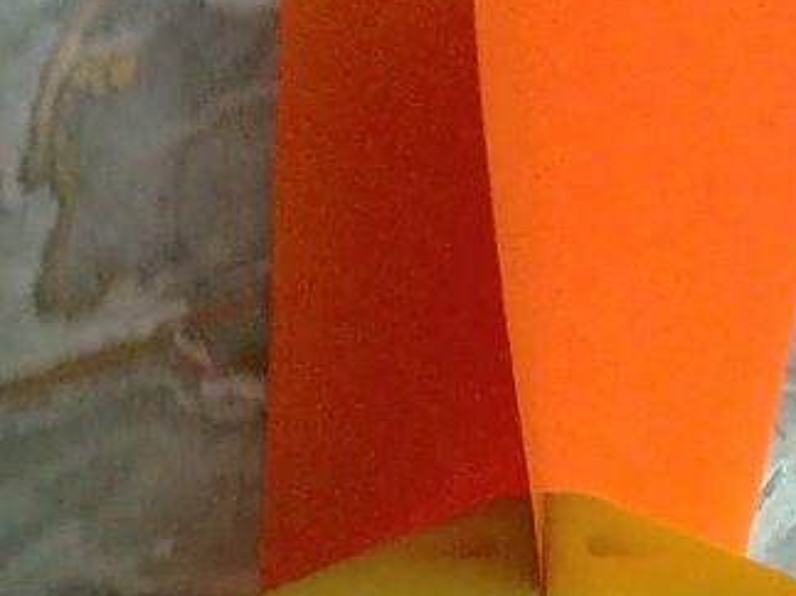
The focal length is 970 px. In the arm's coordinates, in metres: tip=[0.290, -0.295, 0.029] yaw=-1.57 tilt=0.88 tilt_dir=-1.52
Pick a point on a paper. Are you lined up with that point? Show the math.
Paper: pixel (558, 124)
Where the gripper would land if it went straight down: (458, 501)
Gap right in the picture ≈ 0.016 m
Gap up in the picture ≈ 0.036 m
Picture right, in the arm's axes = (cos(yaw), sin(yaw)) = (cos(-1.57), sin(-1.57)) = (0.001, -1.000)
Picture up, in the arm's axes = (-sin(yaw), cos(yaw)) = (1.000, 0.001)
Move = gap right · picture right + gap up · picture up = 0.016 · (0.001, -1.000) + 0.036 · (1.000, 0.001) = (0.036, -0.016) m
Goal = tip + move = (0.290, -0.295) + (0.036, -0.016) = (0.326, -0.311) m
Length of the move = √(0.036² + (-0.016)²) = 0.039 m
Lined up (within 0.02 m)? 0.039 ≥ 0.02, so no
